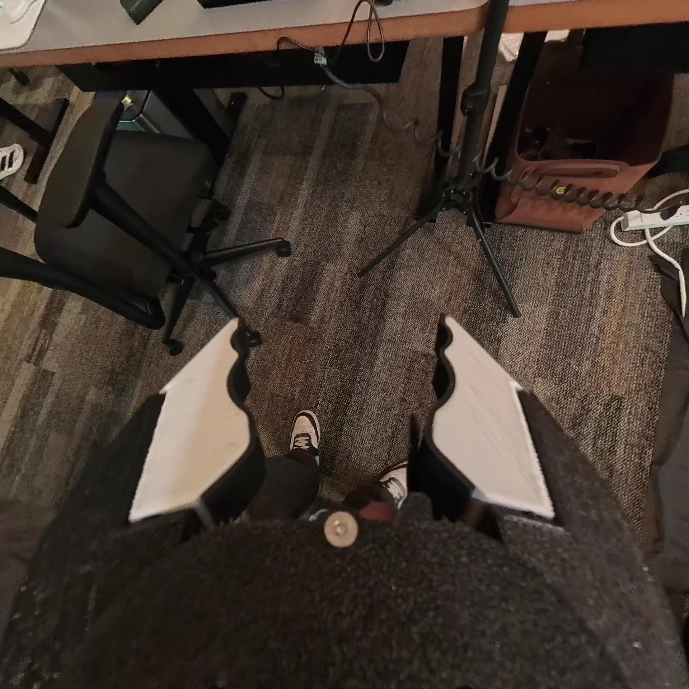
Could you estimate how far the point at (x=36, y=151) is from the camera? Measure in mm. Number only.
=> 1716
Estimate the camera's range to the point at (x=322, y=492). Measure in mm. Number only.
=> 1004
Straight-line distance, the point at (x=36, y=151) to the point at (x=55, y=277)? Measure in mm. Number only.
=> 2016
